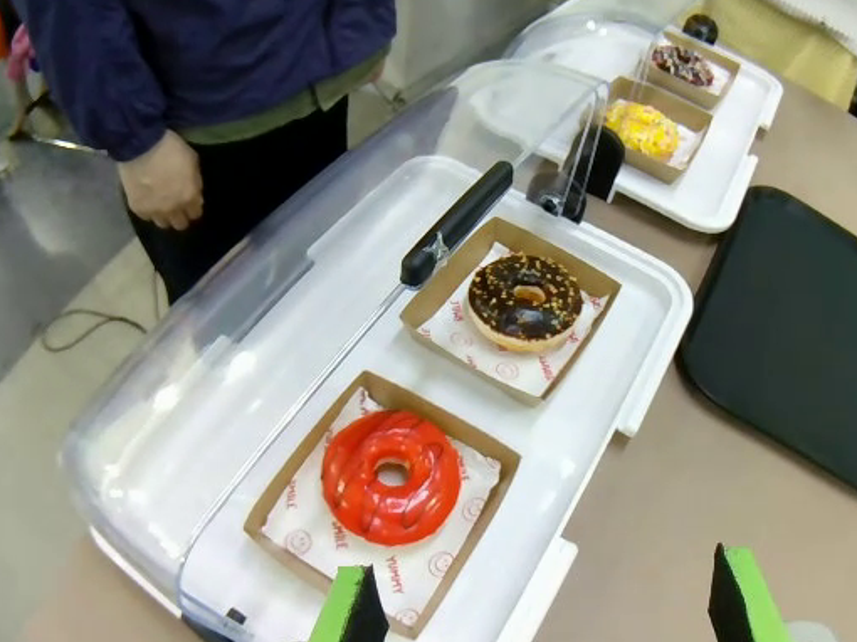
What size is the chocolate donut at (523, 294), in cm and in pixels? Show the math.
True size ≈ 8.8 cm
Edges: (475, 277), (572, 326)
Size in pixels = √((572 - 475)² + (326 - 277)²) = 109 px
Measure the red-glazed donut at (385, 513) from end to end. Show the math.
True size ≈ 9.0 cm
Edges: (328, 446), (451, 507)
Size in pixels = √((451 - 328)² + (507 - 446)²) = 137 px
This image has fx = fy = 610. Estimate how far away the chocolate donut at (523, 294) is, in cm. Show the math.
Depth = focal length · true size / size in pixels = 610 · 8.8 / 109 = 49.2 cm
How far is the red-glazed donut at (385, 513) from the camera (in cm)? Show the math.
Depth = focal length · true size / size in pixels = 610 · 9.0 / 137 = 40.1 cm
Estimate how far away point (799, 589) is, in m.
0.422
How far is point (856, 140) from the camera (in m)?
0.804
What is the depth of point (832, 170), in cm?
73.3
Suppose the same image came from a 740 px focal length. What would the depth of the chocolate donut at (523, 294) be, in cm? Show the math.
Depth = focal length · true size / size in pixels = 740 · 8.8 / 109 = 59.7 cm
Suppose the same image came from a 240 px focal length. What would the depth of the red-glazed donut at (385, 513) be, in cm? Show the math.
Depth = focal length · true size / size in pixels = 240 · 9.0 / 137 = 15.8 cm
